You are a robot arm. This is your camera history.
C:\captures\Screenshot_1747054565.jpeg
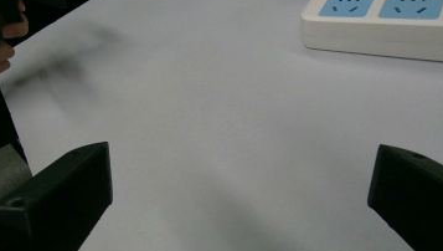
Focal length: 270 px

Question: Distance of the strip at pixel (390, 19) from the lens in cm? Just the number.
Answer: 18.8

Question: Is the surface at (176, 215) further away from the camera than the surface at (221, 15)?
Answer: no

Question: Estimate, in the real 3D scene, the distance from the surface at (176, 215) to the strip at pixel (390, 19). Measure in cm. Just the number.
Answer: 19.6

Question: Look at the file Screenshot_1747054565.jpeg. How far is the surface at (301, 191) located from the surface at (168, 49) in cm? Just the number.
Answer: 22.2

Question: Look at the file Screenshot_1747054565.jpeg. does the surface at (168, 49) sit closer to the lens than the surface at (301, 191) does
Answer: no

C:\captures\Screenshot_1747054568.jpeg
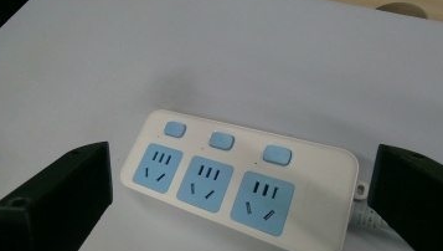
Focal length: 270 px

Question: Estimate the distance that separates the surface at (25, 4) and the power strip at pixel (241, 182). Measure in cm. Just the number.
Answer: 52.7

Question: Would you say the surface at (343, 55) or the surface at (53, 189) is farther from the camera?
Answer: surface at (343, 55)

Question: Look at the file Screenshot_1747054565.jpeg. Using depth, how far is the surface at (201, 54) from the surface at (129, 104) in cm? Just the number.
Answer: 9.0

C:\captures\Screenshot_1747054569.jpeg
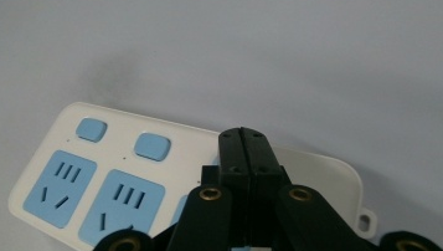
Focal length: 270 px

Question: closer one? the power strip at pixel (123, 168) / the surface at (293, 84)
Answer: power strip at pixel (123, 168)

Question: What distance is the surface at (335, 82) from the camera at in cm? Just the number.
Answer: 14.9

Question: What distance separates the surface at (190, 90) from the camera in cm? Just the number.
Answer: 17.4

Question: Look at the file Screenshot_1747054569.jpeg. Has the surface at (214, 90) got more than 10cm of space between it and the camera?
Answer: yes

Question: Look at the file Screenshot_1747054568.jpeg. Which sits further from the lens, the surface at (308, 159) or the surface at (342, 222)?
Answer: surface at (308, 159)

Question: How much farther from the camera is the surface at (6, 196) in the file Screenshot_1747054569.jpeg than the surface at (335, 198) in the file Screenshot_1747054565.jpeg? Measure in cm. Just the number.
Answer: 2.4

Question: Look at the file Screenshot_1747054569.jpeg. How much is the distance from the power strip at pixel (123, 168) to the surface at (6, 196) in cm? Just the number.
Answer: 11.8

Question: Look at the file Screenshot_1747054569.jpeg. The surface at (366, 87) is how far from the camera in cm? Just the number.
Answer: 14.3

